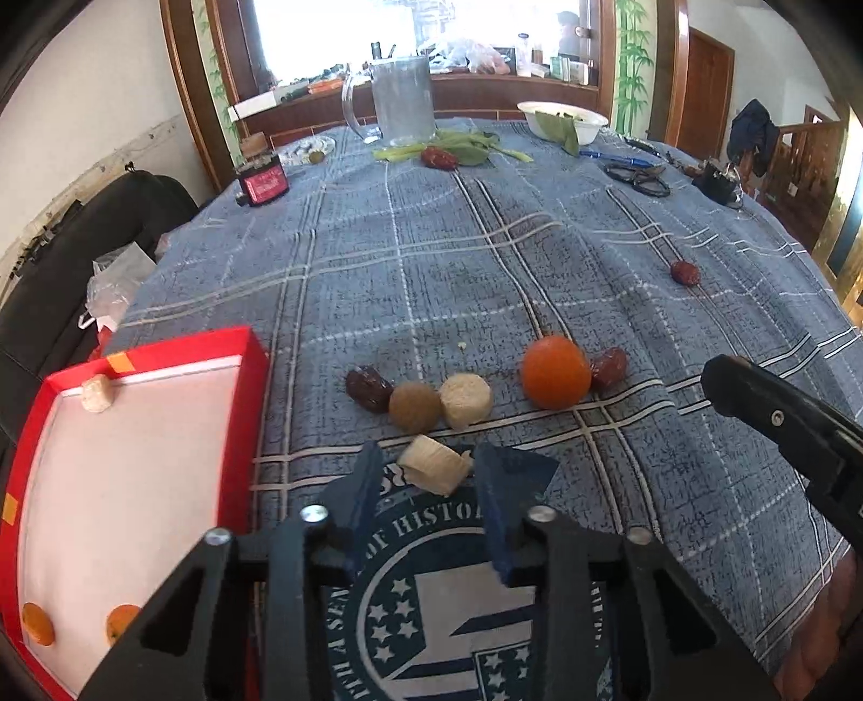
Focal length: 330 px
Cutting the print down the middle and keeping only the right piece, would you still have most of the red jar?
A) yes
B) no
B
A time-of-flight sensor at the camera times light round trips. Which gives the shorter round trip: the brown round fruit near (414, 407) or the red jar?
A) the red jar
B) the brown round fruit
B
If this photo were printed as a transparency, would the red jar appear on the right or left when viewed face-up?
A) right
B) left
B
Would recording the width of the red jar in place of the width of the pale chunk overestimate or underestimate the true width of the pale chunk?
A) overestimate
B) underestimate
A
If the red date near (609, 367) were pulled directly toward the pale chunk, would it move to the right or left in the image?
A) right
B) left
B
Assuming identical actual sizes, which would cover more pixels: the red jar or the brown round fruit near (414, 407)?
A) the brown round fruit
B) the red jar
A
